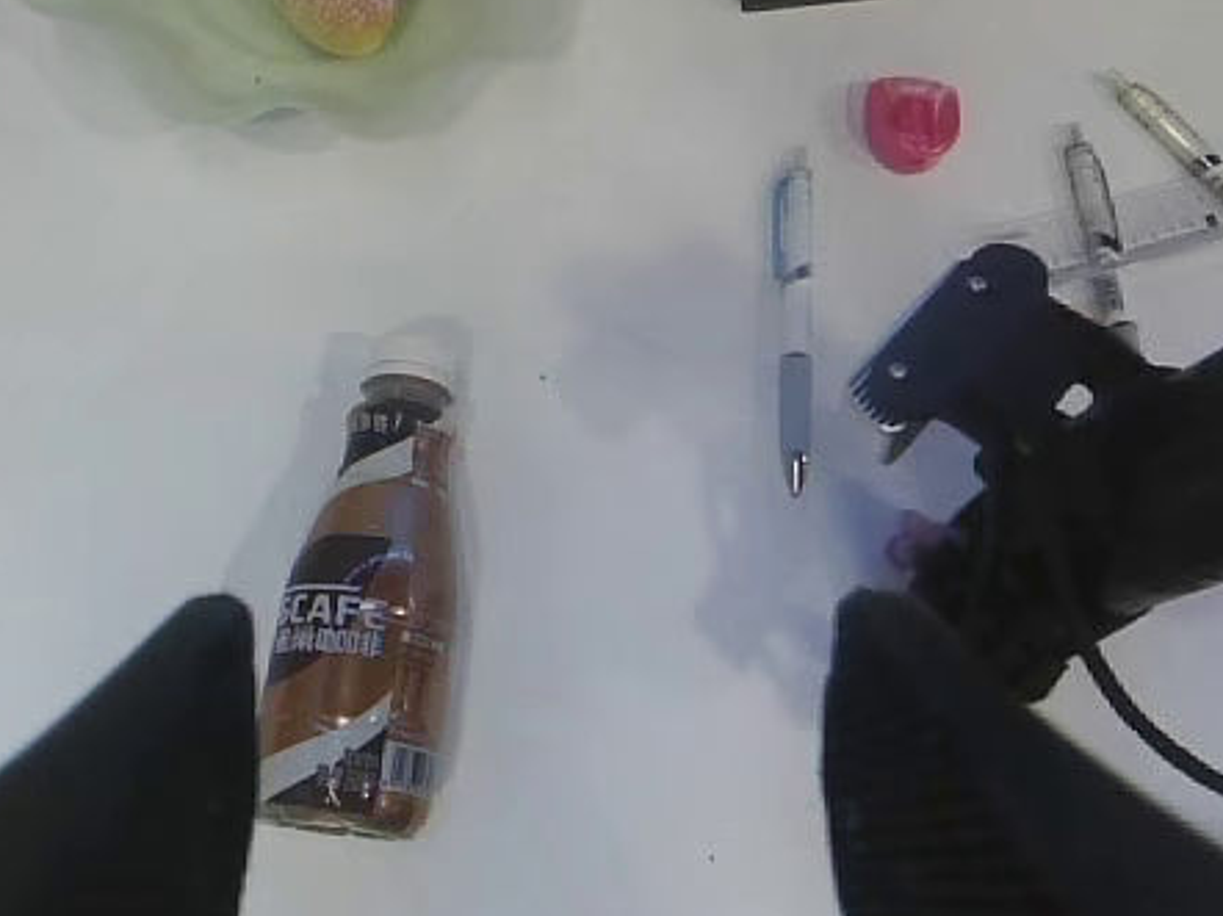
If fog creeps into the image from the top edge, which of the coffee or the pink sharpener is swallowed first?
the pink sharpener
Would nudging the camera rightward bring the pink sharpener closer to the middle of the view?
yes
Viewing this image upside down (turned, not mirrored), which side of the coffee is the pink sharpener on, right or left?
left
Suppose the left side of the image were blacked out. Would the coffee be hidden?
yes
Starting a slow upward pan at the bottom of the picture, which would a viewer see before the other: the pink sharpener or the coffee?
the coffee
